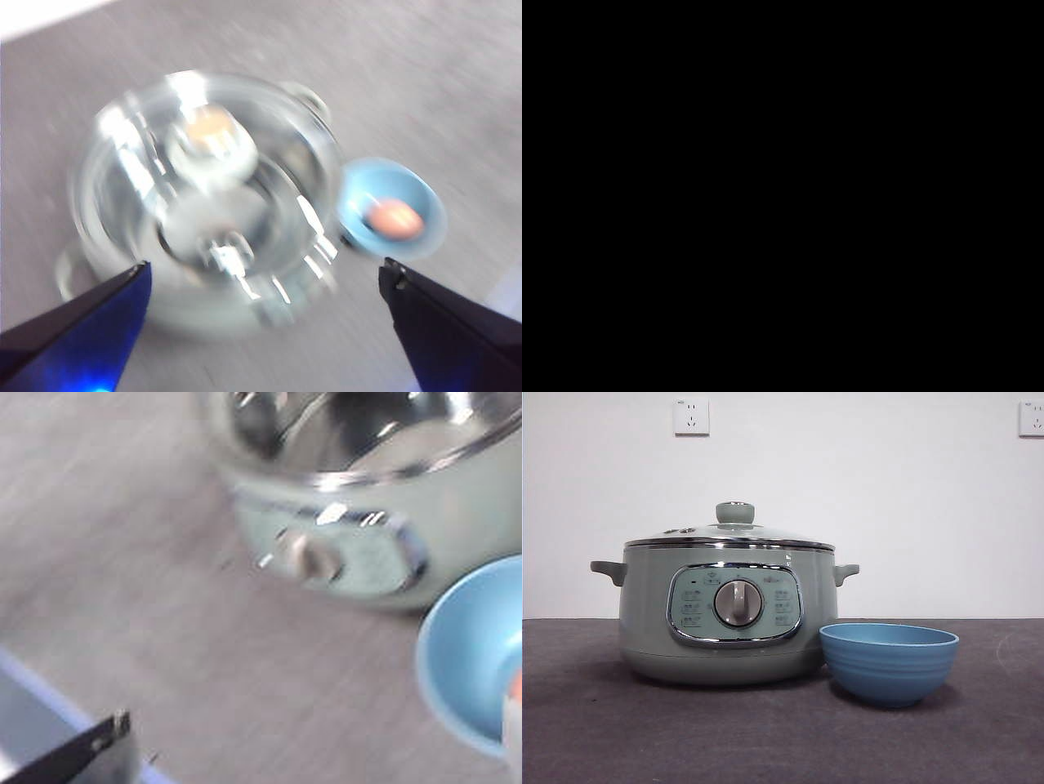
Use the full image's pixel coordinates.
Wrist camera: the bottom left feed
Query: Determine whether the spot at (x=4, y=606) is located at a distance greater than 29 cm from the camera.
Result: Yep.
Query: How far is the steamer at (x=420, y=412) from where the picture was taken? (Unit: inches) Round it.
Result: 21 in.
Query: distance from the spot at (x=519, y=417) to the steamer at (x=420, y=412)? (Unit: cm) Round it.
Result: 18 cm.
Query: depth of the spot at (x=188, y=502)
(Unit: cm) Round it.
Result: 61 cm.
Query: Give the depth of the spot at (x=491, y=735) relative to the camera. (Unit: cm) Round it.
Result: 39 cm.
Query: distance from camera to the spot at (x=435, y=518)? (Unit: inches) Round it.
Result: 15 in.
